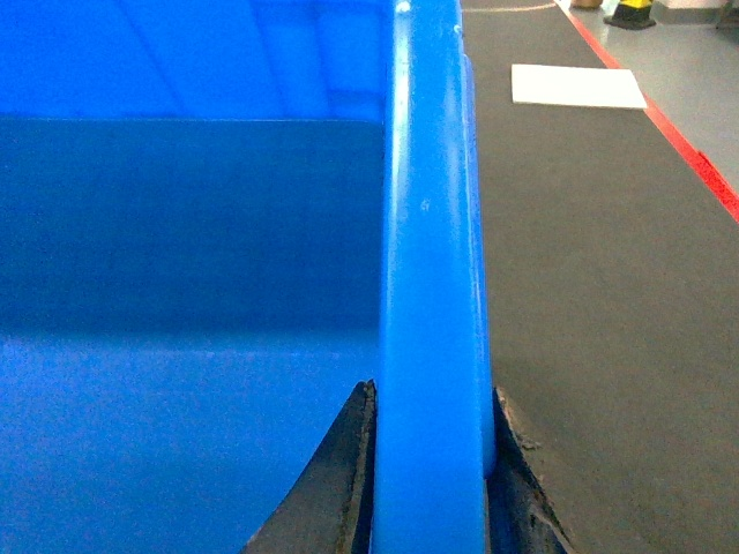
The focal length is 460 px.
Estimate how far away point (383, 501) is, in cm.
6.9
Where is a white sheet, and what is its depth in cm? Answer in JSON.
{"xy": [576, 87], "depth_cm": 88.5}
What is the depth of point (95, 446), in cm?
21.7
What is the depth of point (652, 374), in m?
0.408
